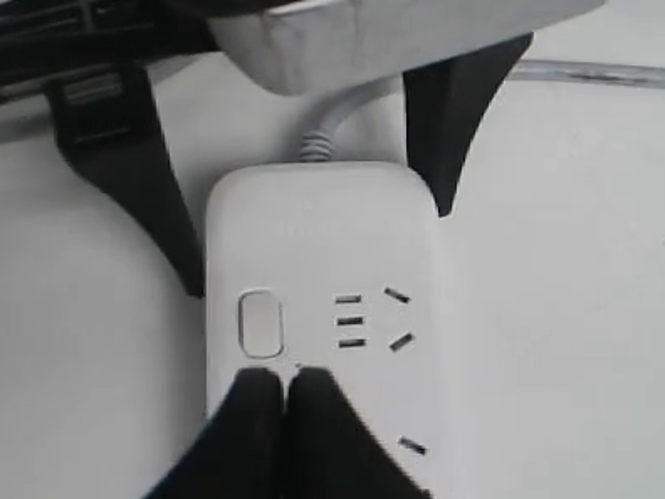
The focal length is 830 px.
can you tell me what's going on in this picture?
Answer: a robot gripper with black fingers is over a power strip lying on a pale surface.
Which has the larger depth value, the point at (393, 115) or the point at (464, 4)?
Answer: the point at (393, 115)
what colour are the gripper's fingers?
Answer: they're black.
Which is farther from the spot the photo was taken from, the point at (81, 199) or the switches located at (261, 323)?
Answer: the point at (81, 199)
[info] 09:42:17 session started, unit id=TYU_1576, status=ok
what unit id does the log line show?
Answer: TYU_1576
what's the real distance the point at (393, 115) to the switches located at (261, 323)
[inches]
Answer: about 4.0 in
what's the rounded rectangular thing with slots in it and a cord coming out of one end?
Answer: a power strip
